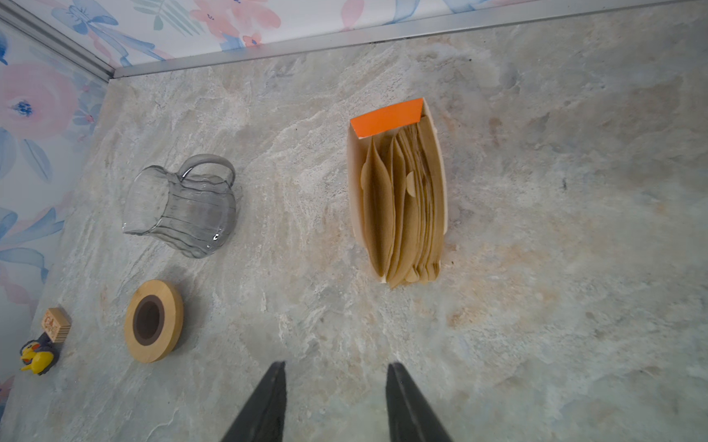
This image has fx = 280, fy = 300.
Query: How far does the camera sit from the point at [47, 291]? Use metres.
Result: 0.492 m
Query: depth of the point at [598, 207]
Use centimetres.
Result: 24.3 cm
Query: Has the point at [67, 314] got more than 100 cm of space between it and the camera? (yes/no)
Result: no
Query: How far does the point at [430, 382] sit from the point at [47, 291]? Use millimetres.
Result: 700 mm
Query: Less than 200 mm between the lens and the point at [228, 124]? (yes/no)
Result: no
